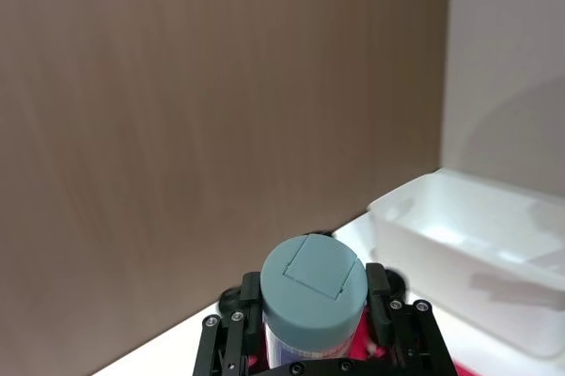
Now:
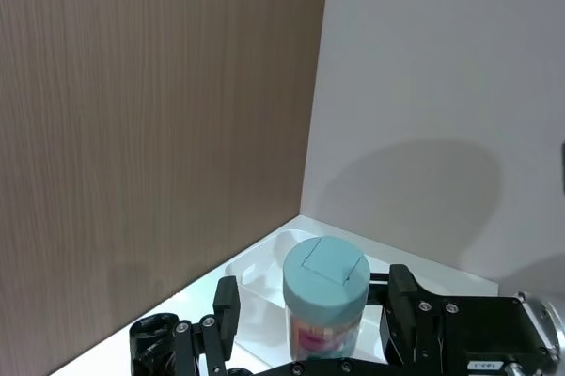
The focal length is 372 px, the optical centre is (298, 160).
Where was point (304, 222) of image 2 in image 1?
[445, 174]
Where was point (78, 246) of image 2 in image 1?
[251, 185]
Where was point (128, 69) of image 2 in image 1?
[275, 35]
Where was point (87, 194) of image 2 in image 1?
[254, 142]
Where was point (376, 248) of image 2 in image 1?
[529, 196]
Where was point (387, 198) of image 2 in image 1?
[540, 141]
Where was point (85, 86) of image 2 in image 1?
[245, 52]
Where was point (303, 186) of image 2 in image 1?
[442, 138]
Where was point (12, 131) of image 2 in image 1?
[202, 92]
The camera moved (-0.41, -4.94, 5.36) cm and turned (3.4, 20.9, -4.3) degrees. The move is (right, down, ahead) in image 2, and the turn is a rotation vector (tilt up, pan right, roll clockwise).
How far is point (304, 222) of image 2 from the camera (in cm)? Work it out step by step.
Match in image 1: (445, 174)
Lens distortion: small
Without the rotation = (445, 174) rotated by (-3.4, -20.9, 4.3) degrees = (301, 200)
Shift in y = 200 - 222 = -22 px
Pixels from centre = 200 - 160 = 40 px
Depth = (focal length × move down - pixels from centre × move ahead) / shift = (372 × (-4.94) - 40 × 5.36) / (-22) = (-1837.68 - 214.4) / (-22) = -2052.08 / (-22) = 93.3 cm
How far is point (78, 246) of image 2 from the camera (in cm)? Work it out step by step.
Match in image 1: (251, 185)
Lens distortion: small
Without the rotation = (251, 185) rotated by (-3.4, -20.9, 4.3) degrees = (96, 202)
Shift in y = 202 - 246 = -44 px
Pixels from centre = 202 - 160 = 42 px
Depth = (focal length × move down - pixels from centre × move ahead) / shift = (372 × (-4.94) - 42 × 5.36) / (-44) = (-1837.68 - 225.12) / (-44) = -2062.8 / (-44) = 46.9 cm
